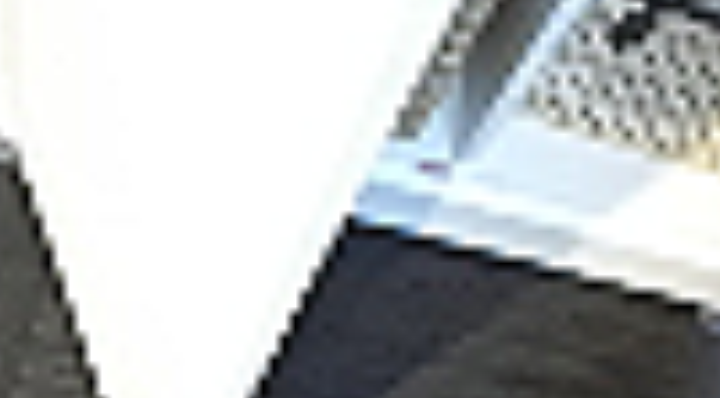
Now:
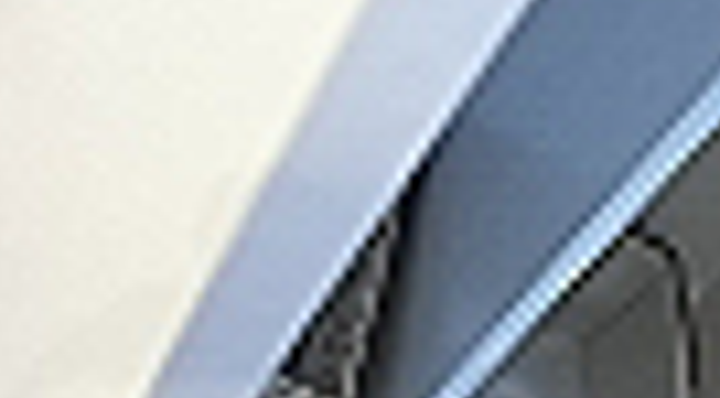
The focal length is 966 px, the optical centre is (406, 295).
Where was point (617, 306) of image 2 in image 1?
out of view
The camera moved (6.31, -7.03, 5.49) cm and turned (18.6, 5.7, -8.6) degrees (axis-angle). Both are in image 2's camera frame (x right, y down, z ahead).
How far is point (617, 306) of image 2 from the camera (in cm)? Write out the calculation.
In image 1: out of view, so can't triangulate
Depth ~ 116.5 cm
